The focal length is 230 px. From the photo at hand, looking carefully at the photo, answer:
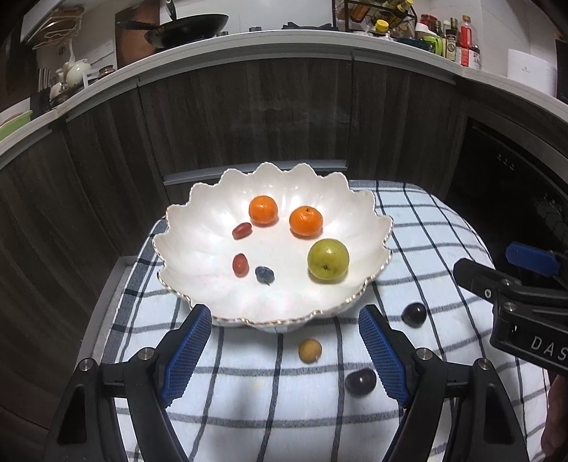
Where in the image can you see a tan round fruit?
(310, 350)

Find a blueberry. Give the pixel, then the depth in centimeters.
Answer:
(265, 274), 26.0 centimeters

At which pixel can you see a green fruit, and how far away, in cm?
[327,259], 24.5 cm

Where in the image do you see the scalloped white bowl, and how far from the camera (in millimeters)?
(182,254), 270 millimeters

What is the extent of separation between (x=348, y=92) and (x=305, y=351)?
61.6 centimetres

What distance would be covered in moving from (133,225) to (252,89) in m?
0.67

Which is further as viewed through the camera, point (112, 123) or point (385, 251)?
point (112, 123)

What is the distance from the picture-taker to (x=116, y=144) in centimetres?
56.7

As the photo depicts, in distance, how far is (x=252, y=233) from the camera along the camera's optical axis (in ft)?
1.11

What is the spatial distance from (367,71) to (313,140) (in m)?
0.26

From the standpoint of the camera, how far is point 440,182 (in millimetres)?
702

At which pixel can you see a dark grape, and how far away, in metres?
[360, 382], 0.161 metres

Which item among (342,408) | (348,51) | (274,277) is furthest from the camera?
(348,51)

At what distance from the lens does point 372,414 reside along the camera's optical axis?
5.86 inches

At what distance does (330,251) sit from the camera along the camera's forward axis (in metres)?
0.25

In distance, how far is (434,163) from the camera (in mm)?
656

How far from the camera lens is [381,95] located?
0.53m

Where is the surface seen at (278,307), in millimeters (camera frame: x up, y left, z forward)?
(-82, 6, 240)

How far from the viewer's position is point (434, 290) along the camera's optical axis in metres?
0.25

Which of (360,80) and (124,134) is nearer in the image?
(360,80)

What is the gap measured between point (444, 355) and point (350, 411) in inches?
4.76

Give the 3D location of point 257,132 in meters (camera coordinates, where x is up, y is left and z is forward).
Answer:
(0.276, 0.075, 0.606)
